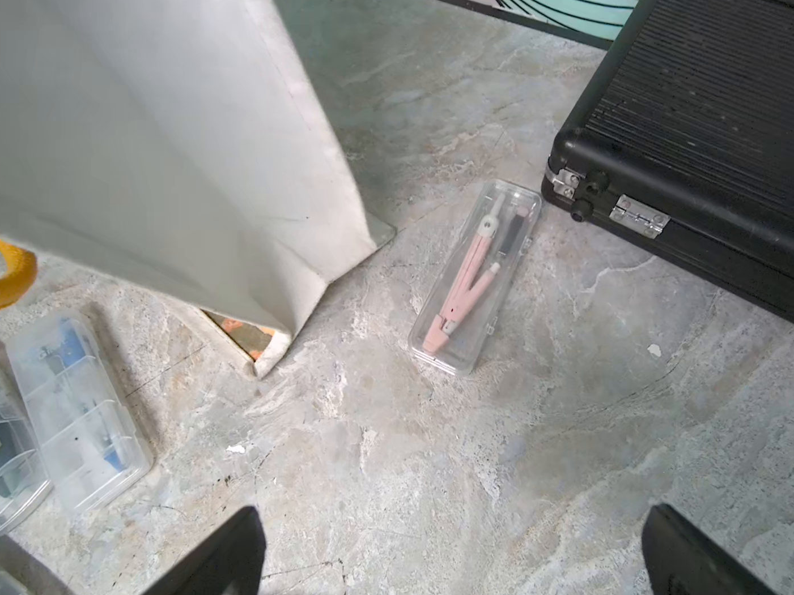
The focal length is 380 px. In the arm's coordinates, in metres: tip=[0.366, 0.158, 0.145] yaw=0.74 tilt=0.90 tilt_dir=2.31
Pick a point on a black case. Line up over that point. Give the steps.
Black case: at (776, 153)
Spot straight below the gripper: (447, 514)
Offset right in the picture ≈ 0.203 m
Offset up in the picture ≈ 0.193 m
Picture right, in the arm's axes = (cos(yaw), sin(yaw)) = (cos(0.74), sin(0.74)) = (0.738, 0.674)
Picture up, in the arm's axes = (-sin(yaw), cos(yaw)) = (-0.674, 0.738)
Move = offset right × picture right + offset up × picture up = 0.203 × (0.738, 0.674) + 0.193 × (-0.674, 0.738) = (0.020, 0.279) m
Goal = tip + move = (0.366, 0.158) + (0.020, 0.279) = (0.386, 0.437) m
Length of the move = √(0.020² + 0.279²) = 0.280 m
Already lined up (within 0.02 m)? 0.280 ≥ 0.02, so no
